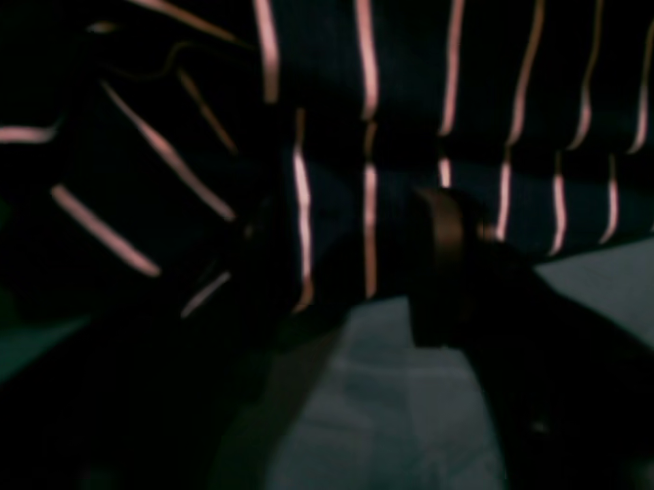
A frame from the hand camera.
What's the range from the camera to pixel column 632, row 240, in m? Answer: Estimated at 0.15 meters.
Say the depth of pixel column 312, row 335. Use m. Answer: The depth is 0.13 meters.
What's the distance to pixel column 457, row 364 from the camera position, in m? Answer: That's 0.13 meters.
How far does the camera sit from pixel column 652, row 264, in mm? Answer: 152 millimeters, roughly.
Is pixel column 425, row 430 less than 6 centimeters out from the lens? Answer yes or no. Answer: no
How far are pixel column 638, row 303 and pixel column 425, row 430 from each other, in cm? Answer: Approximately 11 centimeters.
